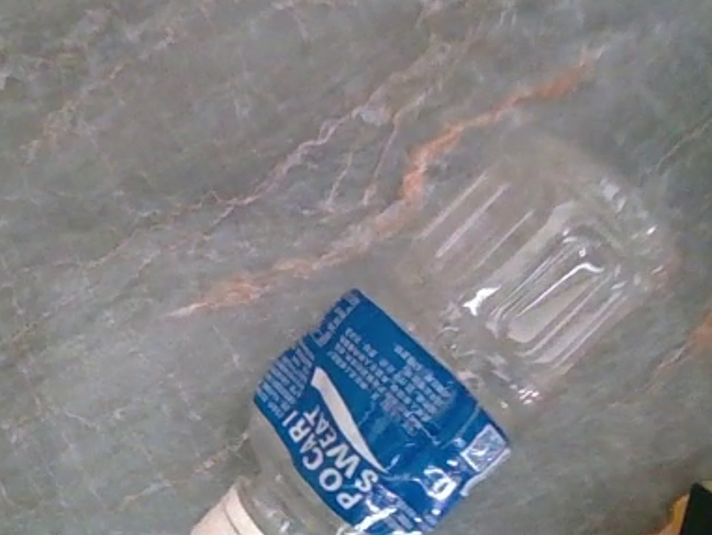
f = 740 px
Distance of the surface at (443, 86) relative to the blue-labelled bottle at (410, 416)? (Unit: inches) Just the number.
5.1
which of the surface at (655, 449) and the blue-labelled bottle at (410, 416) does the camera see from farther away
surface at (655, 449)
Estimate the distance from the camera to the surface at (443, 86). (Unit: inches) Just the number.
10.6
